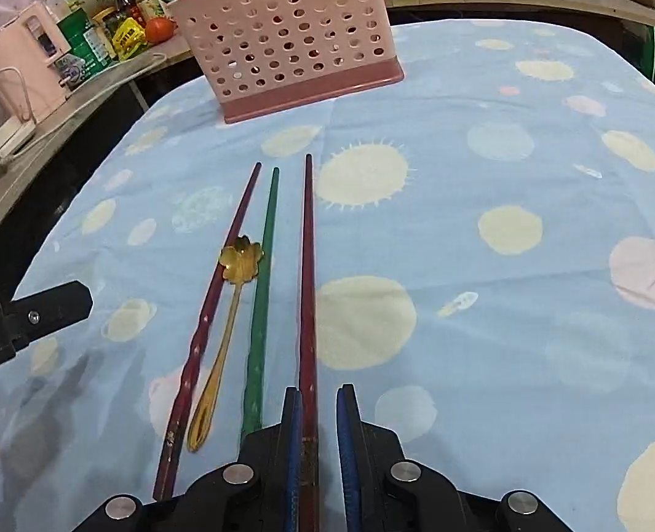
pixel <141, 82> distance from viewpoint	0.662 m.
pixel <322, 339> camera depth	0.172 m.
pixel <617, 329> distance to camera	0.131 m.
sensor-to-pixel <65, 163> distance	0.537 m.
Euclidean pixel <482, 51>–pixel <322, 339>	0.362 m.
camera proximity pixel <493, 325> vs pixel <328, 276>	Pixel <493, 325>.
pixel <482, 51> z distance from camera	0.343 m.
